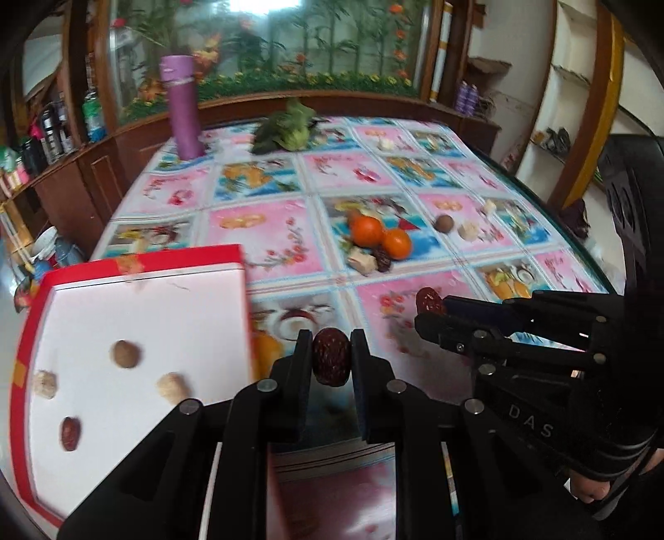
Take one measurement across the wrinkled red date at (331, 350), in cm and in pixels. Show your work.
Actual size ≈ 2.7 cm
Endpoints: (331, 327), (331, 386)
Size in pixels = 386 - 327 = 59 px
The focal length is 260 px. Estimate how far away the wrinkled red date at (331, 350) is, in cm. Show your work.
Distance from the camera = focal length × actual size / size in pixels = 260 × 2.7 / 59 = 11.9 cm
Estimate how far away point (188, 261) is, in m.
0.214
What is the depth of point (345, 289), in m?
0.231
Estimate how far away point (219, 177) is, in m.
0.362
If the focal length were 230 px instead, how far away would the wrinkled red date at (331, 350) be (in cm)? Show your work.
Distance from the camera = focal length × actual size / size in pixels = 230 × 2.7 / 59 = 10.5 cm
